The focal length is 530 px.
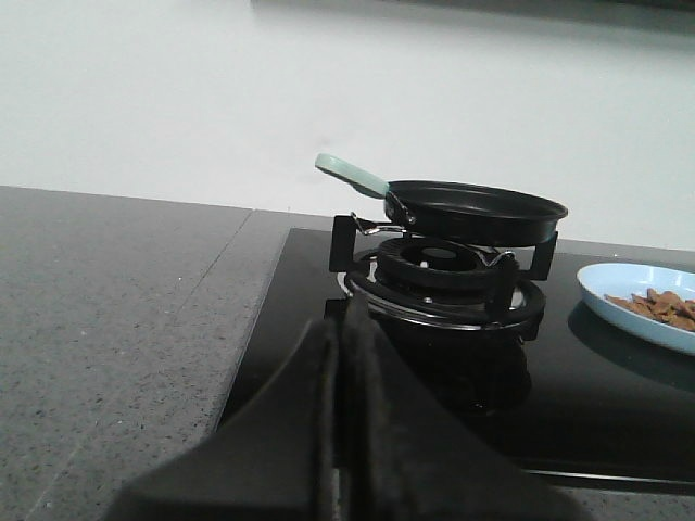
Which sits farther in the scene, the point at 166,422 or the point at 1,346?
the point at 1,346

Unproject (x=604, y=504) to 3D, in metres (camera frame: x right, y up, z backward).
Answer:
(0.117, -0.122, -0.245)

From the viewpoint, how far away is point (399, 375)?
9.4 centimetres

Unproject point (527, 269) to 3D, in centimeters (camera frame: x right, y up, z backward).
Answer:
(17.3, -3.2, -51.7)

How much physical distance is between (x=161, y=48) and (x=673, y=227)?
744mm

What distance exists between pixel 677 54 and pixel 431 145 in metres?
0.336

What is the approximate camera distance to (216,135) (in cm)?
71.8

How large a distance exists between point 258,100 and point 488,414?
20.87 inches

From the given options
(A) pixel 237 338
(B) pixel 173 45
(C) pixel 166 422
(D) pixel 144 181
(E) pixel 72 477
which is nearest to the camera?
(E) pixel 72 477

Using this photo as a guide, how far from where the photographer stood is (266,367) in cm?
33.0

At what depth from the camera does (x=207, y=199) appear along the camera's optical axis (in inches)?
29.29

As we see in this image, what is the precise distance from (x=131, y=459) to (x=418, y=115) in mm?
573

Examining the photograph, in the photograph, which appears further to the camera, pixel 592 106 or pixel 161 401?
pixel 592 106

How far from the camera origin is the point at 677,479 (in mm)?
263

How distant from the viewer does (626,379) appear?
0.358 metres

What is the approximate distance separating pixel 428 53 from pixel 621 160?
306 mm

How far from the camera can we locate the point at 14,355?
324 millimetres

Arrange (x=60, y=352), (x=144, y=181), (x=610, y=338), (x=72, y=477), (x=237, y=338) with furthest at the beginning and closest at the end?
1. (x=144, y=181)
2. (x=610, y=338)
3. (x=237, y=338)
4. (x=60, y=352)
5. (x=72, y=477)

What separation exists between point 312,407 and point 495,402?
0.262 metres

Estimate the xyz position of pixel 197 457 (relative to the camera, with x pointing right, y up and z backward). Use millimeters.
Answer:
(-18, -26, -64)

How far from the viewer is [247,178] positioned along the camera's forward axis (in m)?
0.737

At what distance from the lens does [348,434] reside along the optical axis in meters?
0.095
